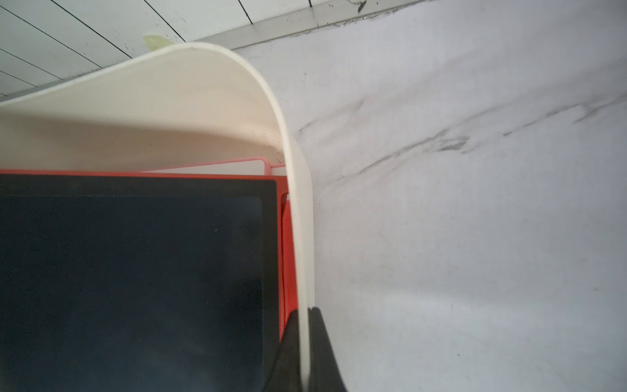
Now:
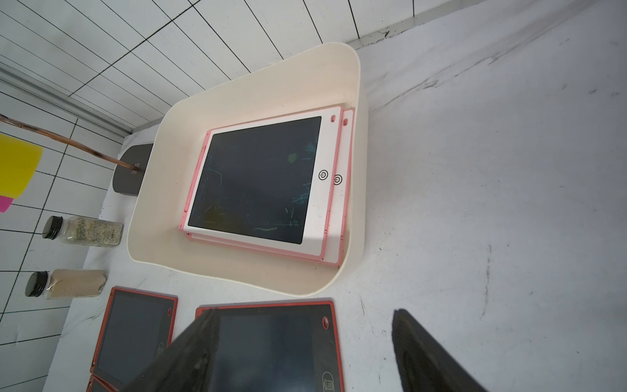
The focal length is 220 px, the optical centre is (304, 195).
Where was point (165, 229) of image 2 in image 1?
out of view
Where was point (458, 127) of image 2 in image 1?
[511, 259]
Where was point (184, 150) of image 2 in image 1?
out of view
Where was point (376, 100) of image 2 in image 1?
[344, 156]
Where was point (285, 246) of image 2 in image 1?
out of view
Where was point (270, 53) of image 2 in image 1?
[138, 13]
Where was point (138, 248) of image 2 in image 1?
out of view
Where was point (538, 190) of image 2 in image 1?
out of view
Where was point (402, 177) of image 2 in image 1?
[395, 346]
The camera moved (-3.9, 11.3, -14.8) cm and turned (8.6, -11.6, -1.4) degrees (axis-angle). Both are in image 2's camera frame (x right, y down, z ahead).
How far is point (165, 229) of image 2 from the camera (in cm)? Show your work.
Same point in image 1: out of view, so can't triangulate
Estimated depth ≈ 38.7 cm
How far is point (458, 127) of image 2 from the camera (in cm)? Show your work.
Same point in image 1: (511, 259)
Lens distortion: small
Corrected for the turn = (511, 259) rotated by (-8.6, 11.6, 1.4) degrees = (635, 329)
Disparity in y = 329 − 127 = 202 px
Pixels from centre = 329 − 195 = 134 px
Depth = (focal length × move down − pixels from centre × move ahead) / disparity = (220 × 11.3 − 134 × (-14.8)) / 202 = (2486 − (-1983.2)) / 202 = 4469.2 / 202 = 22.1 cm
